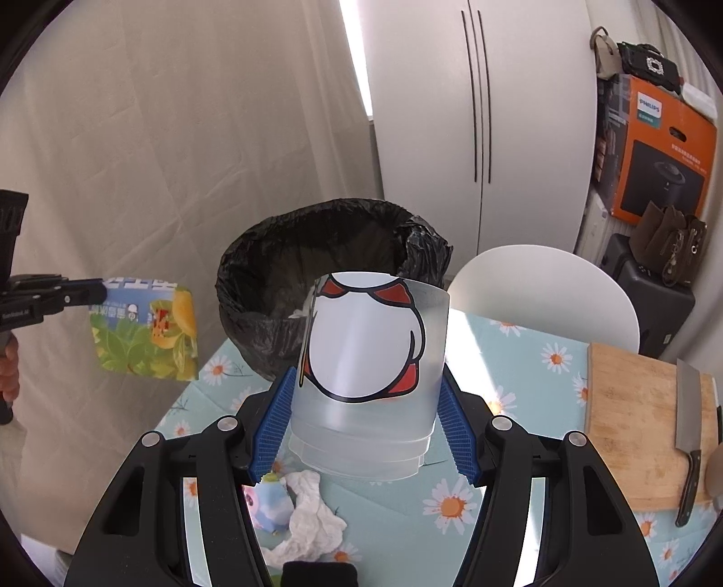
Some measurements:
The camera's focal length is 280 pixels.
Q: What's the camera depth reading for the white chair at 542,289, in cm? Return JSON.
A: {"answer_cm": 41.3}
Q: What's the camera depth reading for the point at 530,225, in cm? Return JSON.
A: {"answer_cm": 108.0}
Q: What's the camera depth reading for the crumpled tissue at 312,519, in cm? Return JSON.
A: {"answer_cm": 23.0}
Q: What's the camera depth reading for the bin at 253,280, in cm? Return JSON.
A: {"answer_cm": 35.5}
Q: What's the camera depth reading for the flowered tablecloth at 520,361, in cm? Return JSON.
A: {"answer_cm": 34.3}
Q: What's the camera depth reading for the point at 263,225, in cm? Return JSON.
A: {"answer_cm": 35.5}
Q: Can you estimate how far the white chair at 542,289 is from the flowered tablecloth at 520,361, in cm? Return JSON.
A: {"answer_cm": 15.8}
